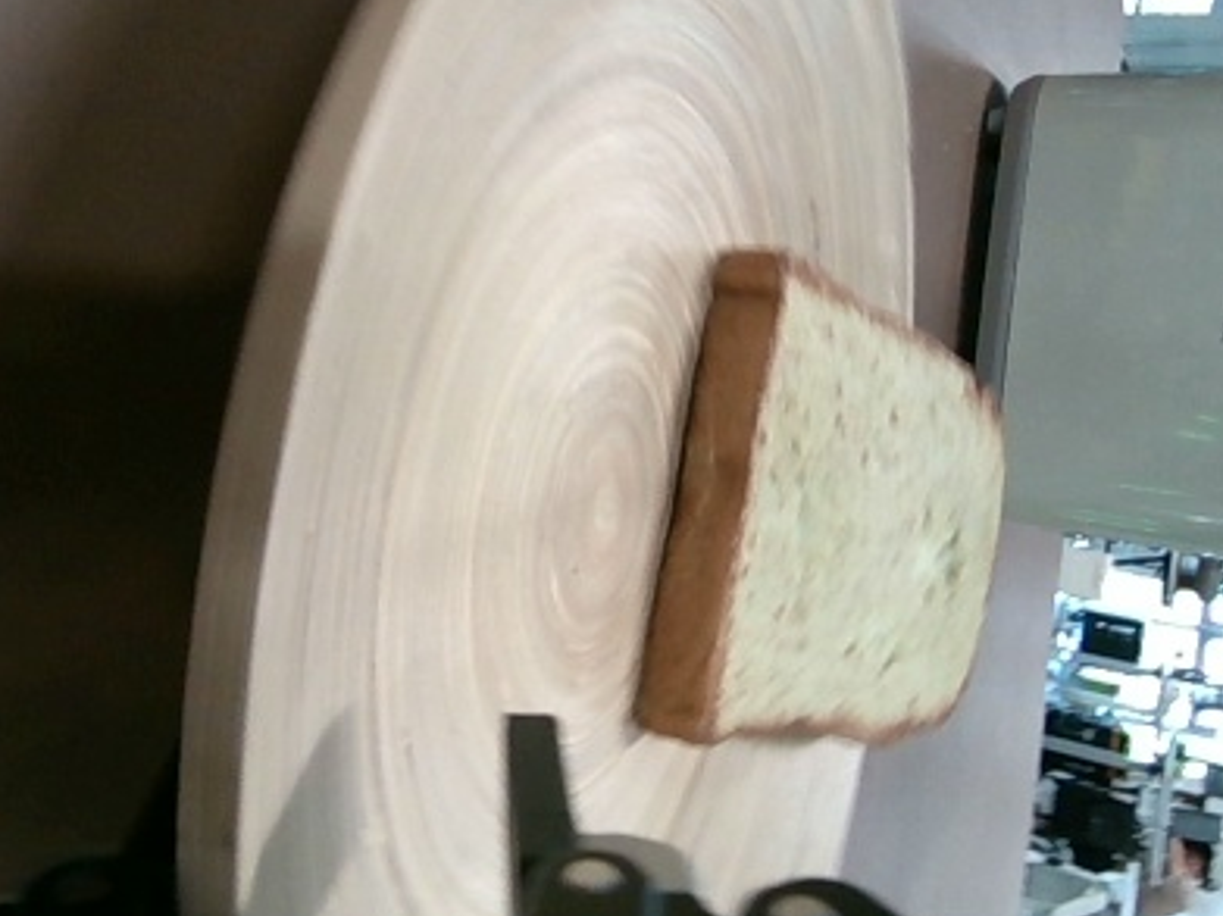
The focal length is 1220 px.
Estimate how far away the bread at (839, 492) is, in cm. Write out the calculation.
Physical size ≈ 11.1 cm
Endpoints: (796, 733), (872, 312)
Apparent size = √((872 - 796)² + (733 - 312)²) = 428 px
Distance from the camera = focal length × physical size / apparent size = 1220 × 11.1 / 428 = 31.6 cm
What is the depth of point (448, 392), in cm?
17.1
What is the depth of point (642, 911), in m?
0.11
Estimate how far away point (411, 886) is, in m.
0.17
